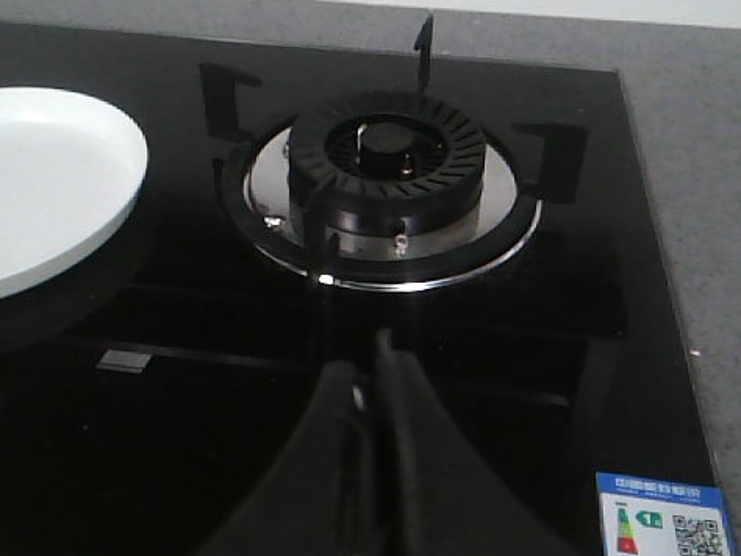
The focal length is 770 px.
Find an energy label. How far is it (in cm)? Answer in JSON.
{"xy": [668, 531], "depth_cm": 28.2}
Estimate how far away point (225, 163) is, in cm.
44.3
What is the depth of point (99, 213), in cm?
39.9
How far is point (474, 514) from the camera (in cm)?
7.3
